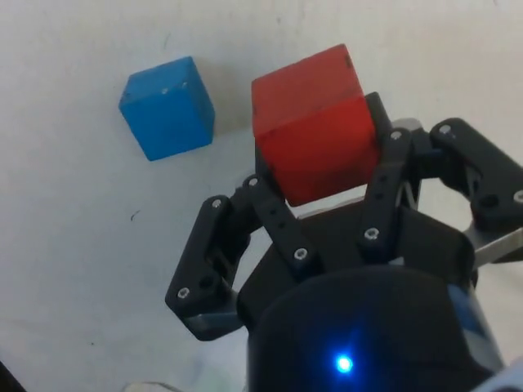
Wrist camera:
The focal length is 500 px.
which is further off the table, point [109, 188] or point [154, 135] point [154, 135]
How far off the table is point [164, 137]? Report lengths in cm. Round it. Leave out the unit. 5
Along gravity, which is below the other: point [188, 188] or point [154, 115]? point [188, 188]
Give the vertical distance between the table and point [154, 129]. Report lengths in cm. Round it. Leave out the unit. 5
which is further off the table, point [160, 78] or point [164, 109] point [164, 109]
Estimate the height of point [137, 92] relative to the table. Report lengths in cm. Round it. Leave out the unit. 4
